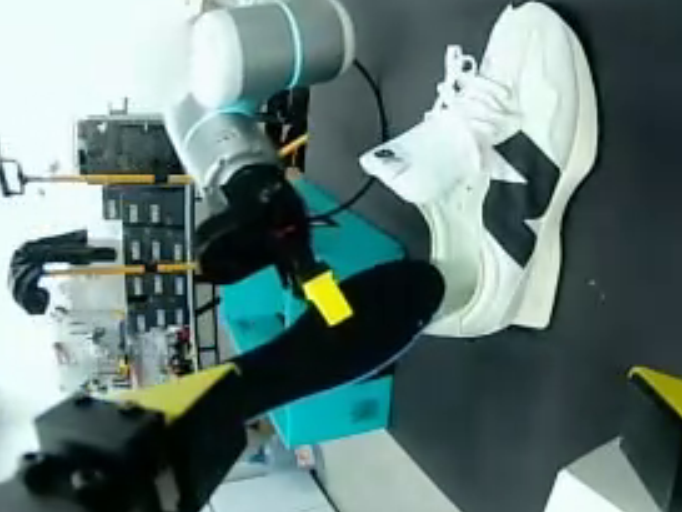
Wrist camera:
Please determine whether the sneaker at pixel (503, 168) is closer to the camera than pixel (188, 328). Yes
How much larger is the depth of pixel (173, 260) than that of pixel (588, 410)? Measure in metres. 2.61m
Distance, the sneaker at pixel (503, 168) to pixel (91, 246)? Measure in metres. 2.77m
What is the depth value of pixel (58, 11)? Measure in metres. 2.64m
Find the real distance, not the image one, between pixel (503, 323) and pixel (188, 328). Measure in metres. 2.98m
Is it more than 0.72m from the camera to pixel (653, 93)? No
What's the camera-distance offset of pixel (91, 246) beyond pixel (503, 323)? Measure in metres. 2.27m
